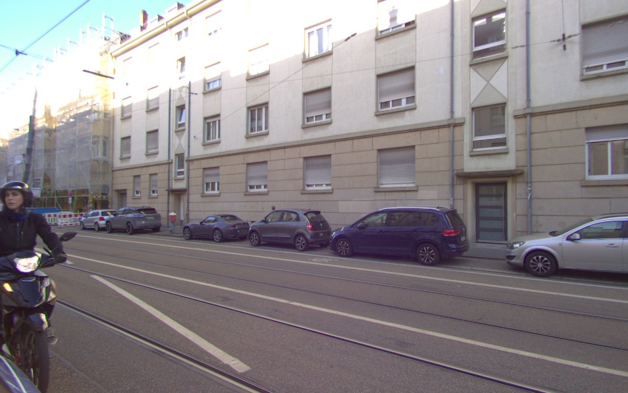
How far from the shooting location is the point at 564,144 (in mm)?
11868

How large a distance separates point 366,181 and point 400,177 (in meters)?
1.52

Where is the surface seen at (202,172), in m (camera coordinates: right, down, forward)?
(-7.28, -1.52, 23.18)

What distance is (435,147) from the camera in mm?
14305

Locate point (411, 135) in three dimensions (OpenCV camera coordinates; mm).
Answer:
(3964, -2408, 14918)

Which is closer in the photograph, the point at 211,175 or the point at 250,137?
the point at 250,137

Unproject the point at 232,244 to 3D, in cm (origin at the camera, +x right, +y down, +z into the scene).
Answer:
(-362, 207, 1582)

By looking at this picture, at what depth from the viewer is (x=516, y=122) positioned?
12721mm

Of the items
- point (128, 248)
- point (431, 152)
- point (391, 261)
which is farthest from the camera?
point (431, 152)

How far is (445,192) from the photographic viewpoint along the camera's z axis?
14037 mm

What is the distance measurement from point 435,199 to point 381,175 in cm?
259

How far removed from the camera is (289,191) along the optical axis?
1869 cm

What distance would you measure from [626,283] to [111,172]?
33.4m

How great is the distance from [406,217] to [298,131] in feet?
28.5

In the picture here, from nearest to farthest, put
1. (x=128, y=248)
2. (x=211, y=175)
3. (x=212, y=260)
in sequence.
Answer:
(x=212, y=260) < (x=128, y=248) < (x=211, y=175)

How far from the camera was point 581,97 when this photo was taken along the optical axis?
460 inches

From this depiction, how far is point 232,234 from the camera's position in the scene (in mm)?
16097

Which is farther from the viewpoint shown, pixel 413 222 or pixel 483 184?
pixel 483 184

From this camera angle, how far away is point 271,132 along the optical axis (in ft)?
64.2

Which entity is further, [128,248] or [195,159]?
[195,159]

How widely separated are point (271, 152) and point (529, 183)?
12046 mm

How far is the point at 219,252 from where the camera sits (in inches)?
487

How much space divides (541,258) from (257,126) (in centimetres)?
1558
